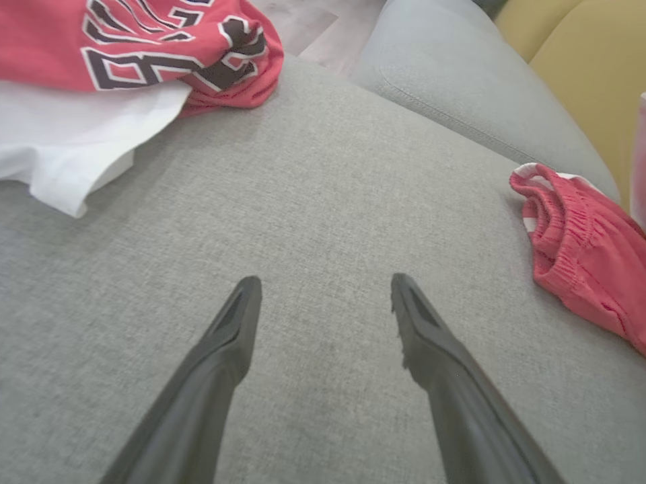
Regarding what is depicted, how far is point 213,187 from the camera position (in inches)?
7.27

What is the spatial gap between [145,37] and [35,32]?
5.2cm

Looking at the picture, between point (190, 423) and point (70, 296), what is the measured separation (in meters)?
0.102

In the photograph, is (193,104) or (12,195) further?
(193,104)

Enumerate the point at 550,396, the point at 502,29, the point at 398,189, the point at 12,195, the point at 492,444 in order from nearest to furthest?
the point at 492,444 → the point at 12,195 → the point at 550,396 → the point at 398,189 → the point at 502,29

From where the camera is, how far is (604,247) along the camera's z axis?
7.71 inches

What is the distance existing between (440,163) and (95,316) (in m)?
0.272

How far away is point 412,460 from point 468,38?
1043 mm

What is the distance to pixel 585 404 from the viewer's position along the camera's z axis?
170 millimetres

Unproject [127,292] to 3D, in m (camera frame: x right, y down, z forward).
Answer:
(-0.081, 0.021, 0.136)

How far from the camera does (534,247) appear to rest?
228 mm

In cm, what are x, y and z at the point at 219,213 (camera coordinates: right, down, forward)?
(-5.5, -1.5, 17.4)

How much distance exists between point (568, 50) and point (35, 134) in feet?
4.857

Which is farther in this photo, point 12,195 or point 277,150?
point 277,150

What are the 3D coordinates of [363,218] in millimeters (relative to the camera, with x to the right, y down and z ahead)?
(25, -14, 206)

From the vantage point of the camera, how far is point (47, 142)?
0.160 metres

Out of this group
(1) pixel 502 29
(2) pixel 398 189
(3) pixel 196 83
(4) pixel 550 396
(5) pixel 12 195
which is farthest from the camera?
(1) pixel 502 29

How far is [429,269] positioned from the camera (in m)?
0.196

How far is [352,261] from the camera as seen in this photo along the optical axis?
0.594ft

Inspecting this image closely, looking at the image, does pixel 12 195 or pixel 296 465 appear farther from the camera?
pixel 12 195

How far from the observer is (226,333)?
8.1cm

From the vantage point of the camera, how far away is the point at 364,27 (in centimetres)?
210.8

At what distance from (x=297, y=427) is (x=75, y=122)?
0.184 meters
